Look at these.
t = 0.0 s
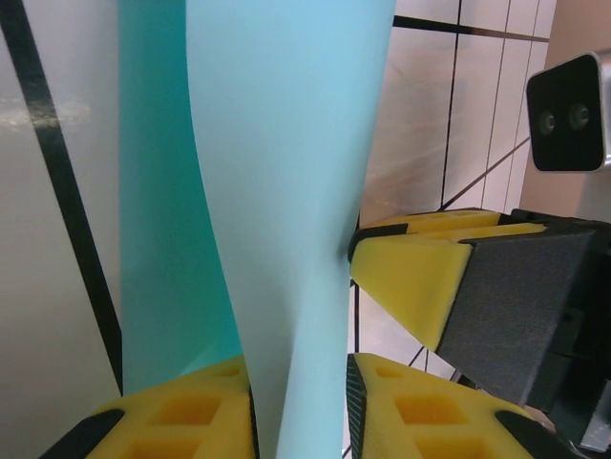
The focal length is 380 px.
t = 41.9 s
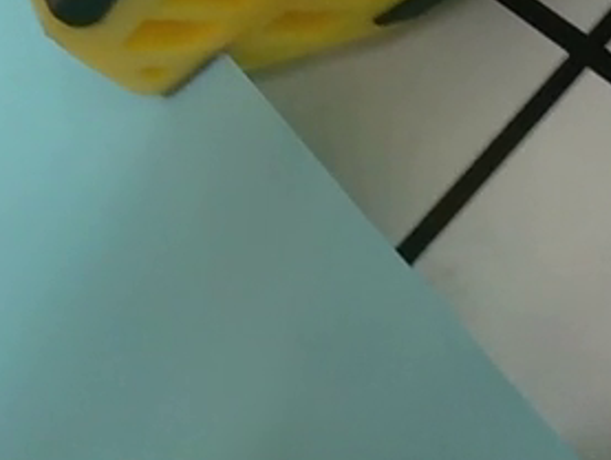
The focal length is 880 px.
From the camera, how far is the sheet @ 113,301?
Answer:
~5.8 in
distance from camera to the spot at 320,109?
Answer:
~5.6 in
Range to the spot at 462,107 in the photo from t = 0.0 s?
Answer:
~8.9 in
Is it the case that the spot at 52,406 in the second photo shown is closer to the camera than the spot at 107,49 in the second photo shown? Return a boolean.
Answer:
false
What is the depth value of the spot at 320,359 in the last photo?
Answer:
~5.2 in
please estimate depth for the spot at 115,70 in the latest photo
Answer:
~4.7 in
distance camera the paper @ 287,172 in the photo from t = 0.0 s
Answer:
~3.6 in
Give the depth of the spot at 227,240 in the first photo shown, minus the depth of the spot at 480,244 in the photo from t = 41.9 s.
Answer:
-1.9 in
